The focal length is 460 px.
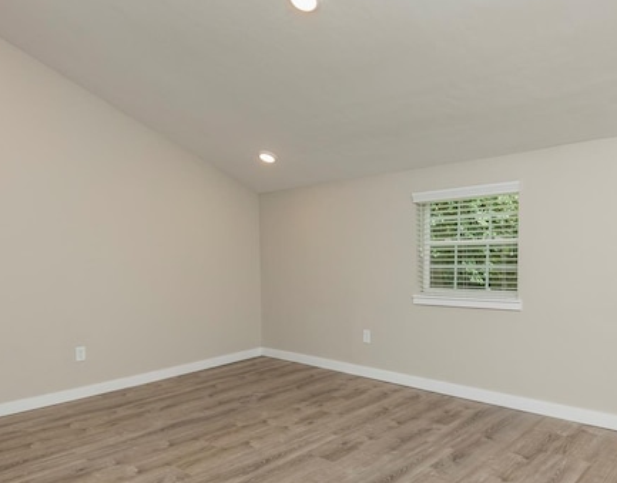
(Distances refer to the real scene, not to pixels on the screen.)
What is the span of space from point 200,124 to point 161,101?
1.28 ft

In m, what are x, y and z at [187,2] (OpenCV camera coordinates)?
(-0.70, -1.38, 2.74)

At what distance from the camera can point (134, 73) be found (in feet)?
12.1

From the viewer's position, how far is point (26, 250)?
3803 millimetres

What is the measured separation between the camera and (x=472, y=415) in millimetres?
3448

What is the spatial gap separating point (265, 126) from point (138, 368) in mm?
2615

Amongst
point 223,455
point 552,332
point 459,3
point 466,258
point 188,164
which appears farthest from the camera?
point 188,164

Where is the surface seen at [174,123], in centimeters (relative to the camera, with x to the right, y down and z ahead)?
(-126, -111, 442)

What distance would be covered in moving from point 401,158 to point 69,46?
9.15 feet

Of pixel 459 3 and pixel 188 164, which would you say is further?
pixel 188 164

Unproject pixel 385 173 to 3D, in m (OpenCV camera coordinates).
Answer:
(0.75, -0.66, 4.50)

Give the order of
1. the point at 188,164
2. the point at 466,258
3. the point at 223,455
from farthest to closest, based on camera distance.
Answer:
the point at 188,164 > the point at 466,258 > the point at 223,455

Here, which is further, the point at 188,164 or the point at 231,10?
the point at 188,164

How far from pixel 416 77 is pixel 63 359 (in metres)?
3.63

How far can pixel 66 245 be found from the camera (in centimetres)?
404

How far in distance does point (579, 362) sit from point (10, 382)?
437cm

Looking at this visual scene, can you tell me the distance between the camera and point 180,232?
16.0 feet

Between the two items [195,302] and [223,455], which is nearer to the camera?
[223,455]

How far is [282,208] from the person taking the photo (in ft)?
17.9

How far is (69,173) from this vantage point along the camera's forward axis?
4086 millimetres

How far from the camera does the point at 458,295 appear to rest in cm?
405

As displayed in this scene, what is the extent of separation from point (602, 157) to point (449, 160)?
1.15 meters

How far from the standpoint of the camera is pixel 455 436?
3.05 metres
